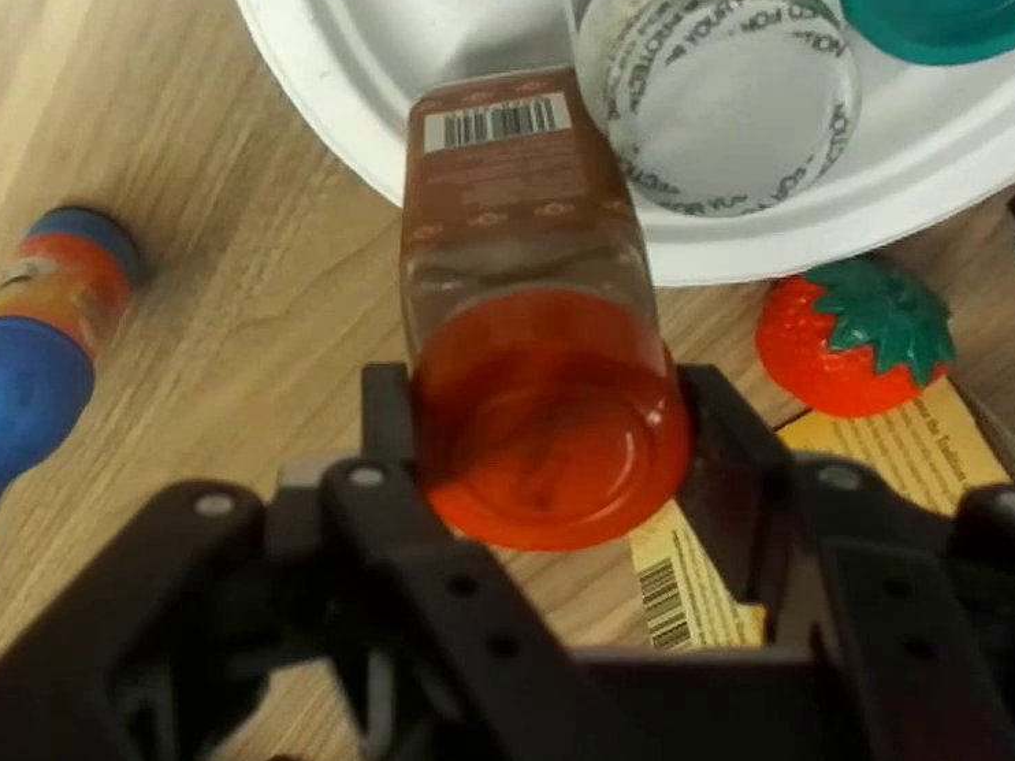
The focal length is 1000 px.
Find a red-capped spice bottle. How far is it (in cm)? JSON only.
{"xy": [554, 429], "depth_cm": 15.2}
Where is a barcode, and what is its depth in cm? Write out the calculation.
Pixel: (524, 117)
Endpoints: (425, 134), (566, 109)
Size in the image = sqrt((566 - 425)^2 + (134 - 109)^2) = 143 px
Real size: about 2.9 cm
Depth = focal length * real size / size in the image = 1000 * 2.9 / 143 = 20.3 cm
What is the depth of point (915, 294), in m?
0.25
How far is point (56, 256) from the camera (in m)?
0.26
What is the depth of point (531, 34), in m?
0.24
